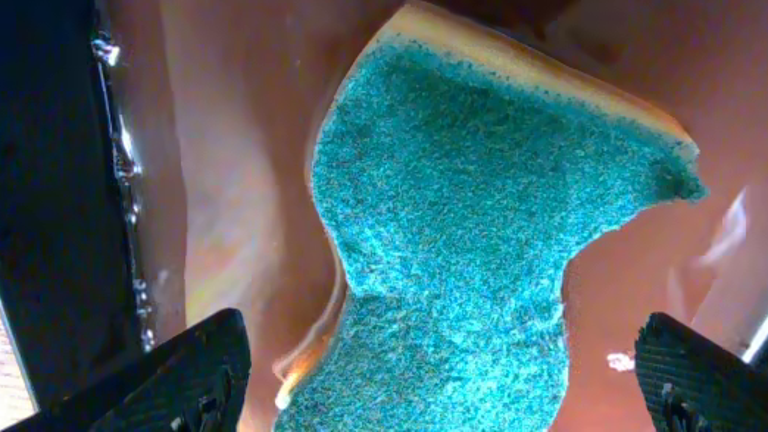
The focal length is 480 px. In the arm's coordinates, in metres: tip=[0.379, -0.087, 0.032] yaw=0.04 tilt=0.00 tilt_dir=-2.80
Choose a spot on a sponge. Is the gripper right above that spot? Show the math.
Sponge: pixel (490, 160)
Going straight down, the gripper lands at: (438, 298)
Gap right in the picture ~ 0.010 m
Gap up in the picture ~ 0.033 m
Picture right, in the arm's axes = (cos(yaw), sin(yaw)) = (cos(0.04), sin(0.04)) = (0.999, 0.040)
Picture up, in the arm's axes = (-sin(yaw), cos(yaw)) = (-0.040, 0.999)
Move = gap right * picture right + gap up * picture up = 0.010 * (0.999, 0.040) + 0.033 * (-0.040, 0.999) = (0.009, 0.033) m
Target = tip + move = (0.379, -0.087) + (0.009, 0.033) = (0.388, -0.054) m
Length of the move = sqrt(0.009**2 + 0.033**2) = 0.034 m
Lined up (within 0.02 m)? 0.034 >= 0.02, so no
